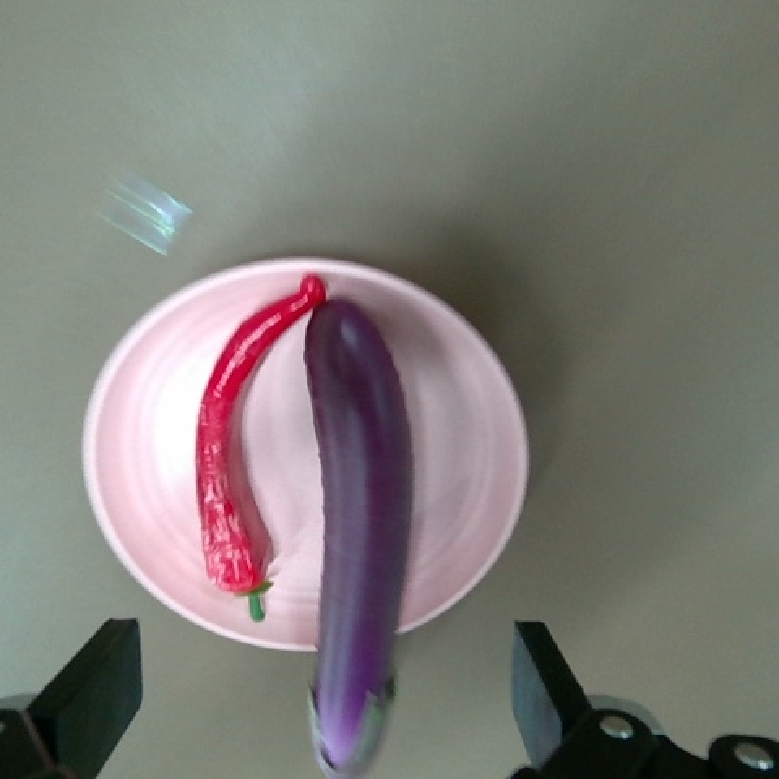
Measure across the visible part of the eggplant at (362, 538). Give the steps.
Physical span ≈ 3.6 cm
Opposite edges: (323, 539), (407, 537)
Span in the image = √((407 − 323)² + (539 − 537)²) = 84 px
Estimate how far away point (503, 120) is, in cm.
25.6
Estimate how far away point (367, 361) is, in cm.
24.2
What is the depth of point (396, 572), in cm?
26.1
